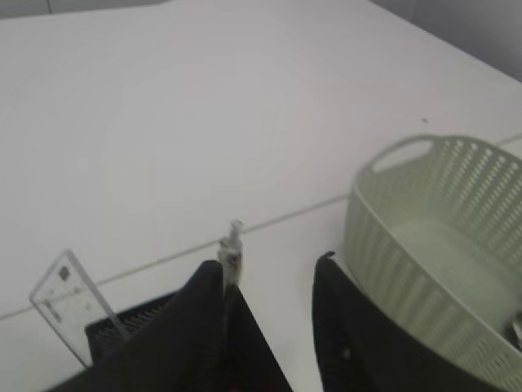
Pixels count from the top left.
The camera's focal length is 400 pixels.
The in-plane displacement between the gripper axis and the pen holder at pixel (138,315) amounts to 5.9 cm left and 5.1 cm down.
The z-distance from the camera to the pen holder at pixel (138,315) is 18.6 cm.
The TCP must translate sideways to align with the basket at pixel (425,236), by 14.9 cm right.
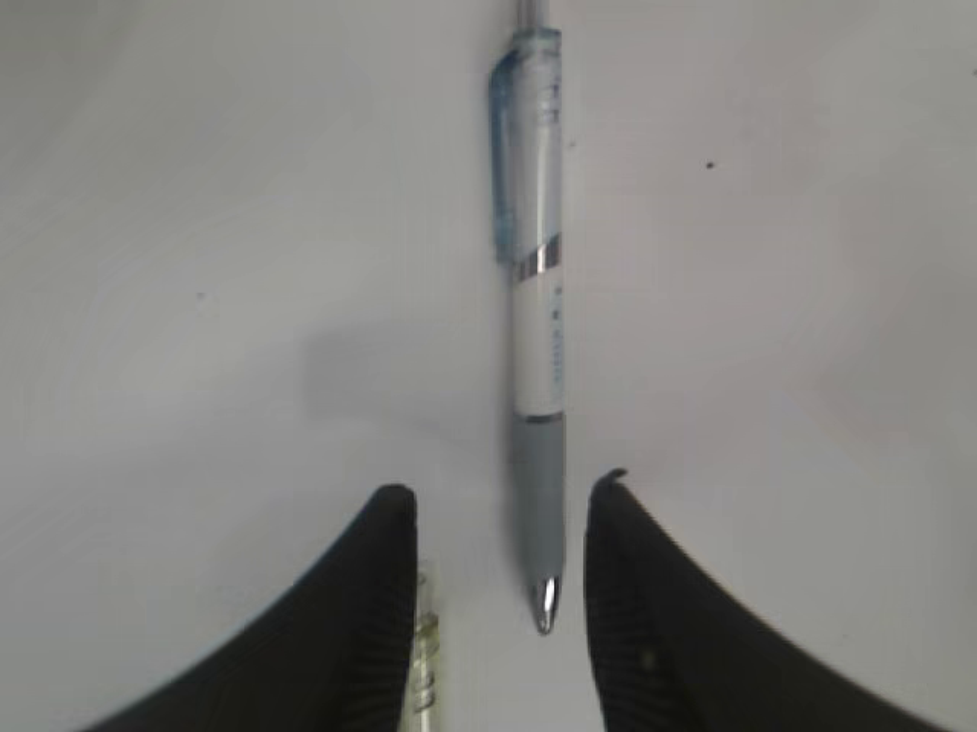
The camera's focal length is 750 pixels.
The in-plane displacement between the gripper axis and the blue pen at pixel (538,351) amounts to 0.8 cm right and 0.9 cm up.
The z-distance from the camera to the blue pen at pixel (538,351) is 17.1 cm.
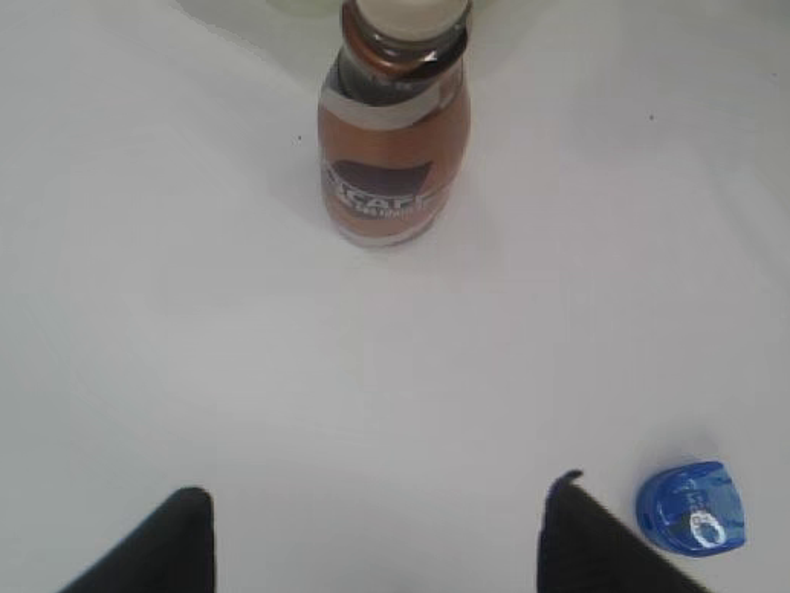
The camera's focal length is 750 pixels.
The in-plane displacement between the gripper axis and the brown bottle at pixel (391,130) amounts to 0.5 cm right and 4.9 cm up.
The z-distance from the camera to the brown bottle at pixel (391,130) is 24.5 cm.
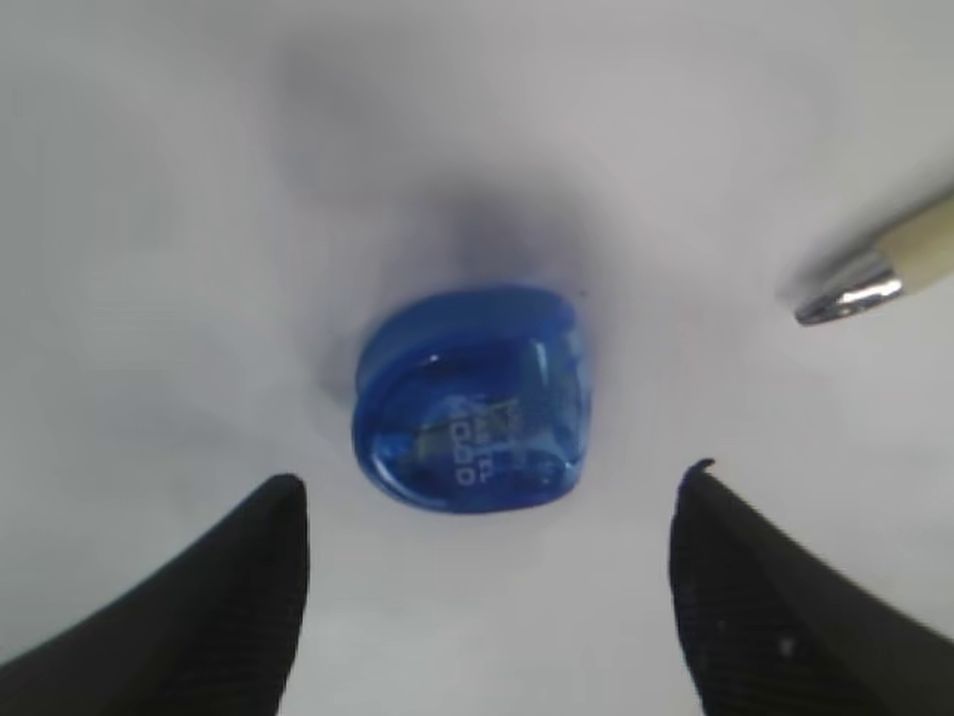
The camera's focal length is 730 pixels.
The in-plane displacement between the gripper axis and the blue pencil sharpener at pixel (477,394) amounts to 0.2 cm left and 2.3 cm up.
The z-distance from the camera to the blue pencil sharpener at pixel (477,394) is 11.4 cm.
